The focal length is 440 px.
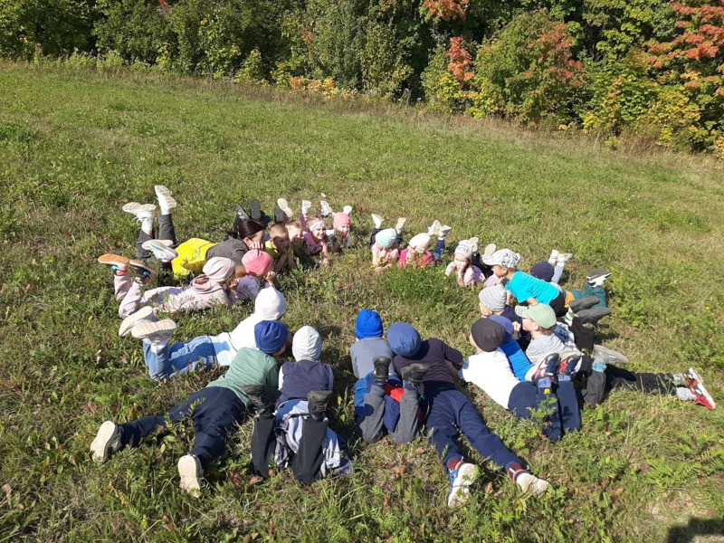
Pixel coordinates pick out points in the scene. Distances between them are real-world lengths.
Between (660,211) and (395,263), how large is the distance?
7.88m

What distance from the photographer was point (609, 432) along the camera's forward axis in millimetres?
3805

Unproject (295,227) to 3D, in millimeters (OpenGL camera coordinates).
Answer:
(-943, 623, -6305)

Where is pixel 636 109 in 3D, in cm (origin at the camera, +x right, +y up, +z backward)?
(1309, 774, -2119)

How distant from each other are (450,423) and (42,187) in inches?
270

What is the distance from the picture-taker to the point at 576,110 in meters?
24.7

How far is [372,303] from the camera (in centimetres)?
553

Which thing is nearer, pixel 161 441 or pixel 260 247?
pixel 161 441

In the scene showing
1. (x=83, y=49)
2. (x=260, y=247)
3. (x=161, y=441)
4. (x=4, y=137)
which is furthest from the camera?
(x=83, y=49)

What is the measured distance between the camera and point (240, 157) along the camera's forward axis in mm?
10484

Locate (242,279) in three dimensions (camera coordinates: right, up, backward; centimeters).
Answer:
(-137, -9, -510)

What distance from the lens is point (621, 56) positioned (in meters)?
24.8

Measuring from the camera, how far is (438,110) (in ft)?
66.1

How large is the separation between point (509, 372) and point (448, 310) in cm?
143

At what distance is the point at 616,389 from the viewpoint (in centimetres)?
437

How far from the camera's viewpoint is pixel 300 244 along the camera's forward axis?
6.47 meters

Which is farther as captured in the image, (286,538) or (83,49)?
(83,49)

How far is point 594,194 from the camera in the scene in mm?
11242

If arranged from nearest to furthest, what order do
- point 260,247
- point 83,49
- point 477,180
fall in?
point 260,247
point 477,180
point 83,49

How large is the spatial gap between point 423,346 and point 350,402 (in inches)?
33.9

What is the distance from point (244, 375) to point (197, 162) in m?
7.09

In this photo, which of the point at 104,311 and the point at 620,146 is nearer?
the point at 104,311

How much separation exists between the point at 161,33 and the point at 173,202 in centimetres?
2471
